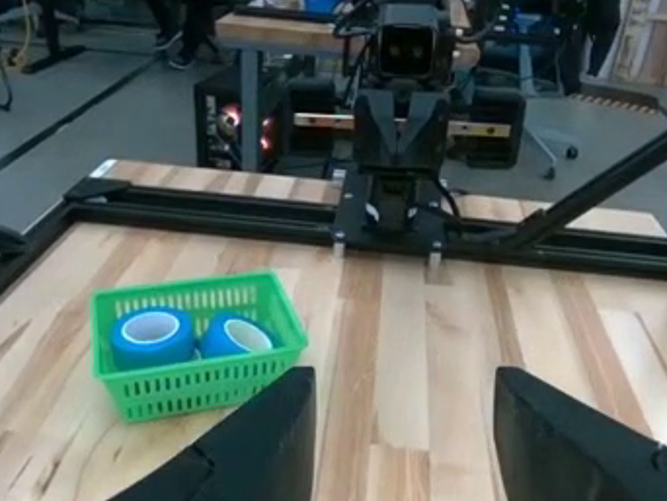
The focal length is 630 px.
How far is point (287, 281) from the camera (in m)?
0.65
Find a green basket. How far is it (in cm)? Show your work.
Location: (172, 390)
Endpoints: (94, 359), (305, 333)
Span in pixels = sqrt((305 - 94)**2 + (359 - 333)**2) = 213 px
Real span ~ 15.3 cm
Distance = focal length * real span / span in pixels = 630 * 15.3 / 213 = 45.3 cm
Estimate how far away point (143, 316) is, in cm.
49.5
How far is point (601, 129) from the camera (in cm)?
387.1
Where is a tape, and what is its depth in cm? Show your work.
Location: (155, 332)
Endpoints: (111, 342), (194, 332)
Span in pixels = sqrt((194 - 111)**2 + (342 - 332)**2) = 84 px
Real span ~ 6.0 cm
Distance = focal length * real span / span in pixels = 630 * 6.0 / 84 = 45.0 cm
